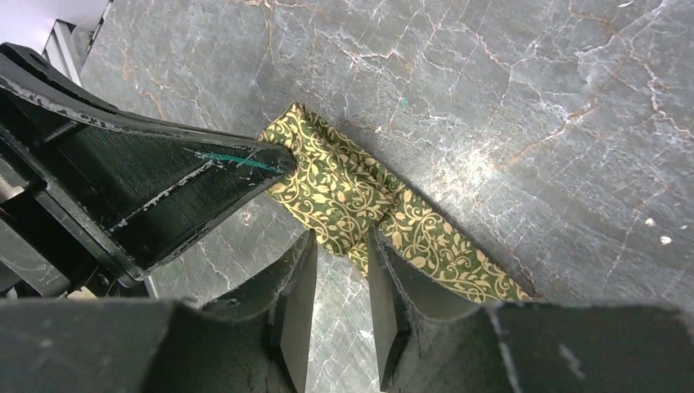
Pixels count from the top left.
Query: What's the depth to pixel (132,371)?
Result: ~3.0 cm
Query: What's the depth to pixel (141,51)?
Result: ~30.5 cm
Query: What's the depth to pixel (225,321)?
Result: ~4.2 cm
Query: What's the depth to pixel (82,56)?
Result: ~38.3 cm
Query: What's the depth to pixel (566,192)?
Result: ~13.7 cm
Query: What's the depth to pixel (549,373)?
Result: ~3.0 cm
